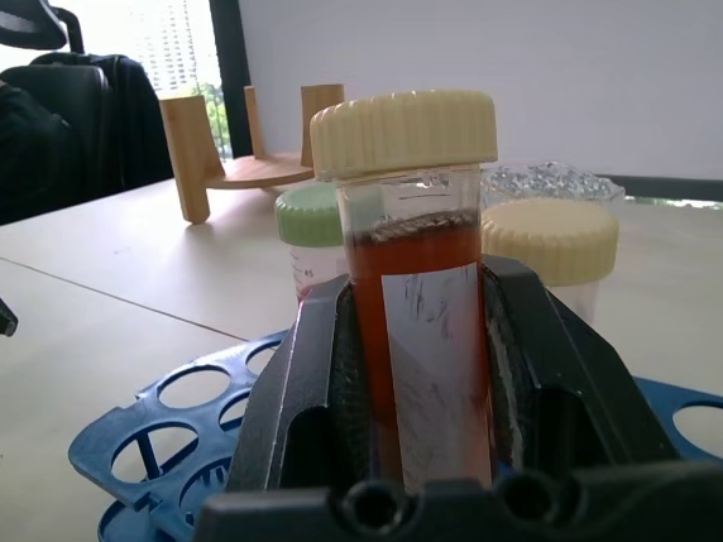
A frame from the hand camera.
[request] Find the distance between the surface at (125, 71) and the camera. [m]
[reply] The depth is 0.905 metres.
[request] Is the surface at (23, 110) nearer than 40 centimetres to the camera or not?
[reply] No
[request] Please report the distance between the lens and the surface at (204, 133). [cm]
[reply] The camera is 56.0 centimetres from the surface at (204, 133).
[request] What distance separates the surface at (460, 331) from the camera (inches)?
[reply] Approximately 3.3 inches.
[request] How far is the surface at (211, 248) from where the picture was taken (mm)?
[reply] Close to 465 millimetres.
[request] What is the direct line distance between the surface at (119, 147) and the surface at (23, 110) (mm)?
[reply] I'd say 166 millimetres.
